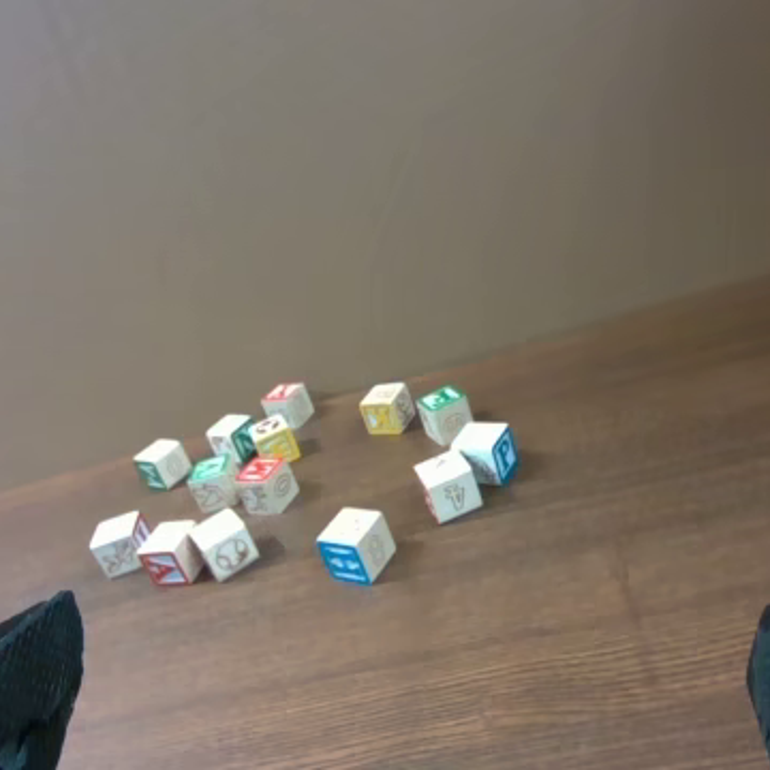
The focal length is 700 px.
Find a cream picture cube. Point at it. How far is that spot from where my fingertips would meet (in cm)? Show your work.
Where the fingertips would meet: pixel (415, 637), depth ≈ 9.5 cm
Cream picture cube: pixel (221, 535), depth ≈ 43.7 cm
Ahead = object depth − fingertip depth = 43.7 − 9.5 = 34.2 cm
Right of the fingertips ≈ -12.3 cm
Down from the fingertips ≈ 6.1 cm
Distance = √(ahead² + right² + down²) = √(34.2² + (-12.3)² + 6.1²) = 36.9 cm
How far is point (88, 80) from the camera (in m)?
0.527
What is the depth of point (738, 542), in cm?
34.2
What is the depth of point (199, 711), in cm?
34.8
